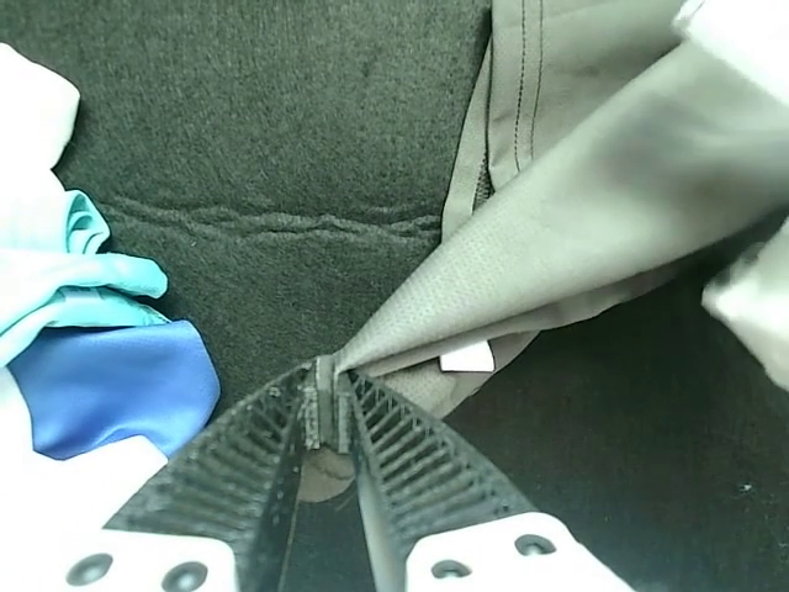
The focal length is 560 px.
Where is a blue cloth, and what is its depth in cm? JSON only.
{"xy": [96, 387], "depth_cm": 20.3}
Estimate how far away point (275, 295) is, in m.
0.233
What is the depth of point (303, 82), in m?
0.223
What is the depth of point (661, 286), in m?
0.224
